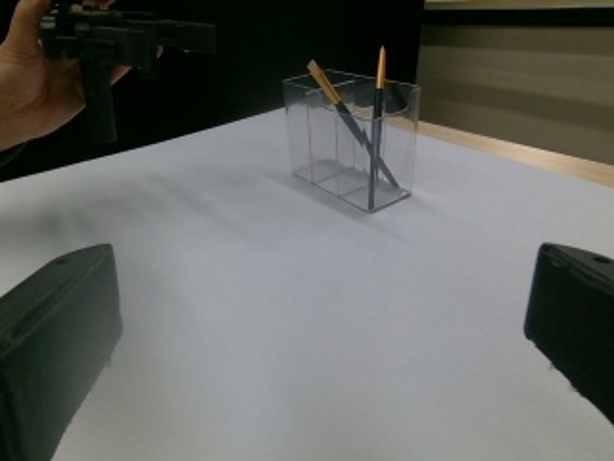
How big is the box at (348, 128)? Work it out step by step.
Actual size: about 12.6 cm
Edge pixels: (344, 201), (352, 73)
Size in the image = sqrt((352 - 344)^2 + (201 - 73)^2) = 128 px
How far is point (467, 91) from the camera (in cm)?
154.6
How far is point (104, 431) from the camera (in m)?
0.209
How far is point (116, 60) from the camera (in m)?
0.285
